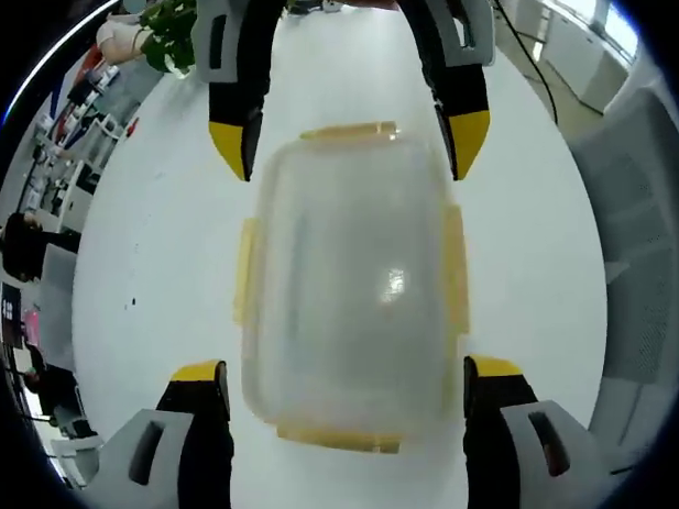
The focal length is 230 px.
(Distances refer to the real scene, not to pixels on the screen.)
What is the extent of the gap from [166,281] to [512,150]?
42.1 centimetres

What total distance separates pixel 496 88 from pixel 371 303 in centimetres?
32.0

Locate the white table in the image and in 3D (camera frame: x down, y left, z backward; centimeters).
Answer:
(164, 264), at (1.3, 22.4, -23.7)

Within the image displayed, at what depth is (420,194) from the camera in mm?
186

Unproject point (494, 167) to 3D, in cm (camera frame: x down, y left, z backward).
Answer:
(-8.3, -14.7, -17.6)

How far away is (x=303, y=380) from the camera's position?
169 millimetres

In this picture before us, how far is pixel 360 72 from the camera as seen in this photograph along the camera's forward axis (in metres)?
0.247

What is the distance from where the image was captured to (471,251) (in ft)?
0.540

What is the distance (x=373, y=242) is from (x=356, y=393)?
0.121 meters

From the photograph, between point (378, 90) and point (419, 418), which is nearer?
point (419, 418)

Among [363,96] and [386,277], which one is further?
[363,96]

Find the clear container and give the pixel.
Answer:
[351,286]

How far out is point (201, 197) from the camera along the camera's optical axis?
24.6 cm

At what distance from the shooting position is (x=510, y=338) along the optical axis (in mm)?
140

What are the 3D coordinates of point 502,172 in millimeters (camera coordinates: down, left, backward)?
(-79, -155, -173)

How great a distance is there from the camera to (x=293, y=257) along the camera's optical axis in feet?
0.645

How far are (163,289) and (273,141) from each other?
0.740 feet

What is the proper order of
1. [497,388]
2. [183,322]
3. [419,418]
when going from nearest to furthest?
[497,388] < [419,418] < [183,322]

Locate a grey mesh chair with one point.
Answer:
(637, 242)

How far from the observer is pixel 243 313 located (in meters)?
0.195
